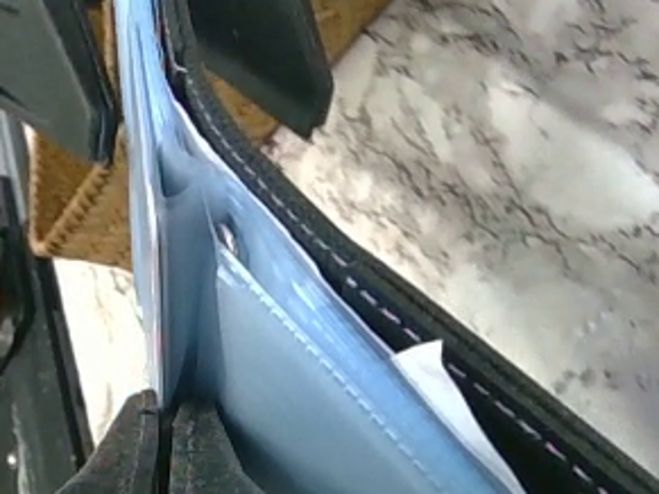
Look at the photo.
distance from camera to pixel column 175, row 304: 11.9 cm
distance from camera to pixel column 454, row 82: 30.3 cm
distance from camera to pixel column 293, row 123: 23.0 cm
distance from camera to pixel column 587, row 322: 23.9 cm
